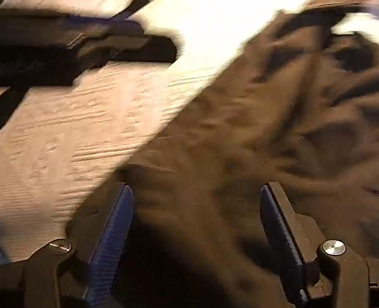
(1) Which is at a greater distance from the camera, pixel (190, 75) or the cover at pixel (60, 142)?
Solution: Pixel (190, 75)
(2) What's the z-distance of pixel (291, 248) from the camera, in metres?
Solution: About 0.081 metres
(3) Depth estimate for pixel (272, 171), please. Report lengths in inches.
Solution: About 6.6 inches
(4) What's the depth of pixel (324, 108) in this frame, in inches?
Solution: About 7.7 inches
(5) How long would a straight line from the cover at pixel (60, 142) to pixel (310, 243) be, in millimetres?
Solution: About 216 millimetres
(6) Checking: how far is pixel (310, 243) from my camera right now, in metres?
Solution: About 0.082 metres
